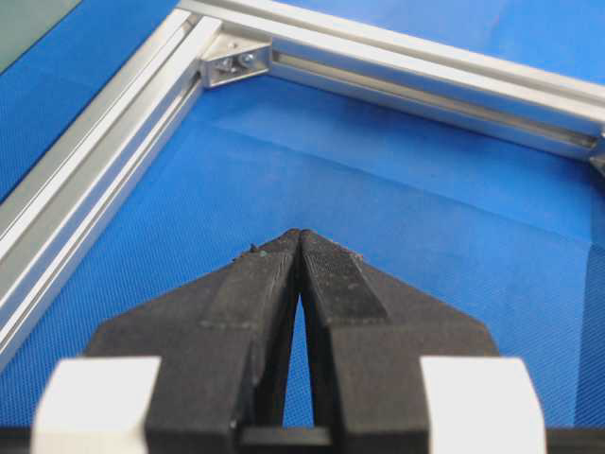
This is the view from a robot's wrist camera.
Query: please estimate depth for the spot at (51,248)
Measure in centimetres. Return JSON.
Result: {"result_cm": 23.8}
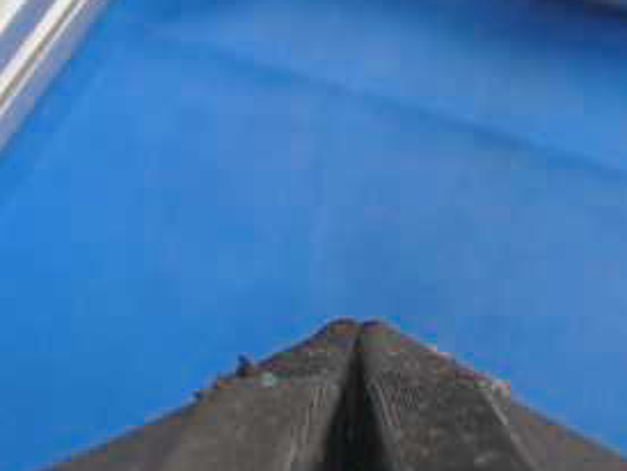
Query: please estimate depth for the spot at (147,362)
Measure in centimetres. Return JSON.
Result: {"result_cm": 27.2}
